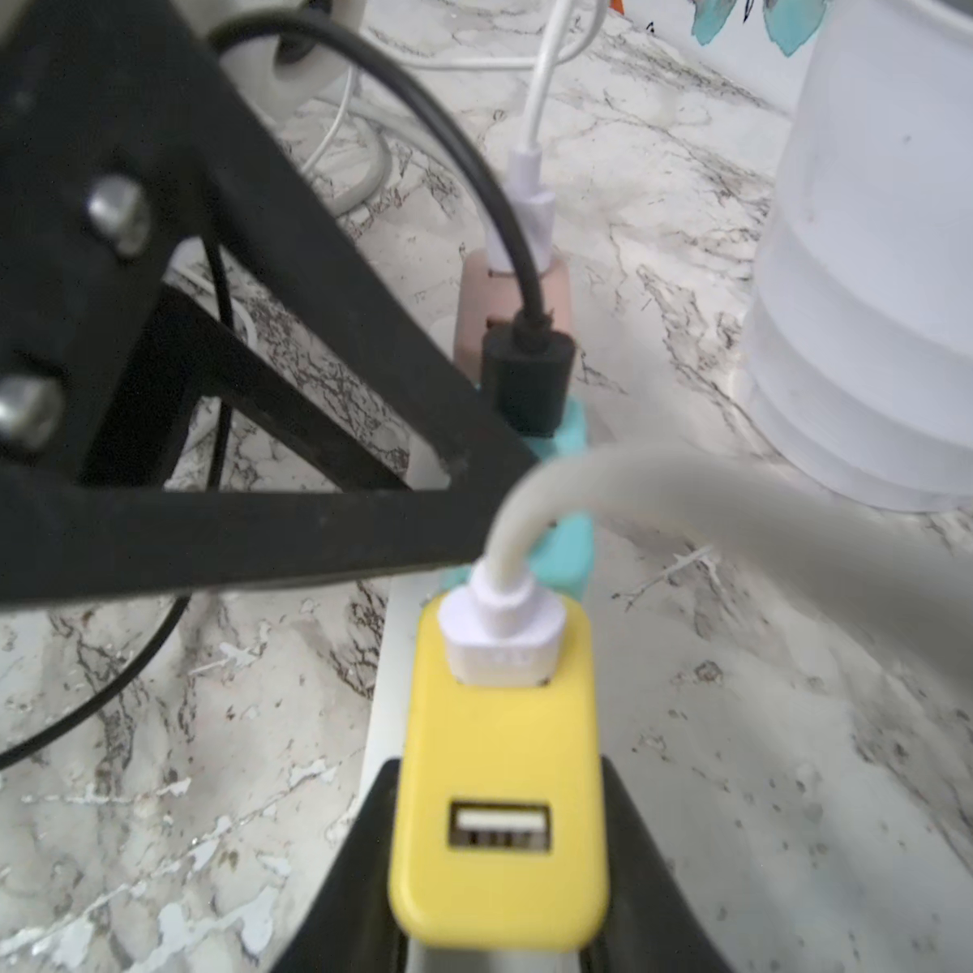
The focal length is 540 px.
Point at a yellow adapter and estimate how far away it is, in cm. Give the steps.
Pixel: (502, 825)
Endpoints: (400, 775), (601, 775)
Apparent size = 601 - 400 = 201 px
Real size ~ 2.5 cm
Distance = focal length * real size / apparent size = 540 * 2.5 / 201 = 6.7 cm
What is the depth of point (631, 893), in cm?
6.6
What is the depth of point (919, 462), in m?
0.150
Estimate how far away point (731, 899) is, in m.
0.122
